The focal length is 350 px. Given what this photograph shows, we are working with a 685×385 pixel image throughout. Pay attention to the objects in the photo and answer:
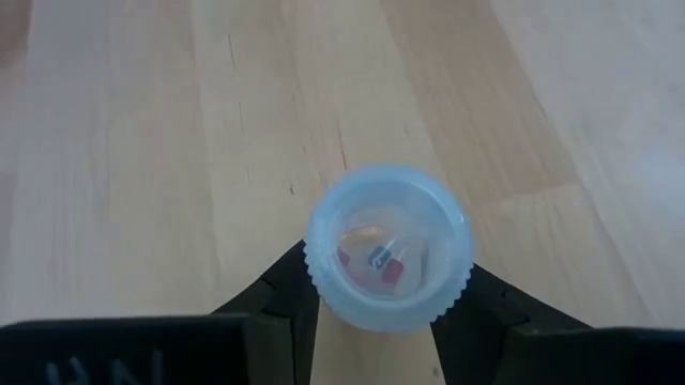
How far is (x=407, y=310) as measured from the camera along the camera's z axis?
0.07 m

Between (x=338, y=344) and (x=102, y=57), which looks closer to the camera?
(x=338, y=344)

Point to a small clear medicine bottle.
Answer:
[387,246]

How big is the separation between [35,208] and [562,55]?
9.45 inches

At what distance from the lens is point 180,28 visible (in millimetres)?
178

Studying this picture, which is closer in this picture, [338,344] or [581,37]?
[338,344]

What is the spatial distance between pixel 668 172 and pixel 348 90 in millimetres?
125

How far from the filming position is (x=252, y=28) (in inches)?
6.75

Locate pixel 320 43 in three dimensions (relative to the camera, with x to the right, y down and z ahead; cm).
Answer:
(-1.2, -7.2, 16.3)

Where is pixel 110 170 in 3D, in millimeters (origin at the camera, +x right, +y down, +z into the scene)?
(-106, -11, 156)

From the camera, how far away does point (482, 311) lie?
6.2cm

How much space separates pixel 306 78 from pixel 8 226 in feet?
0.49

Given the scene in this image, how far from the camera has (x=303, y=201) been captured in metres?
0.14

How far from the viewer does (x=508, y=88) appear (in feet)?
0.47

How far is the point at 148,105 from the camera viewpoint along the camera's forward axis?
0.540 ft

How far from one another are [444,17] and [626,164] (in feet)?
0.32

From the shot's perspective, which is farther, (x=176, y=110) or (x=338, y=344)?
(x=176, y=110)

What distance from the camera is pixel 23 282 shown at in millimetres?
144
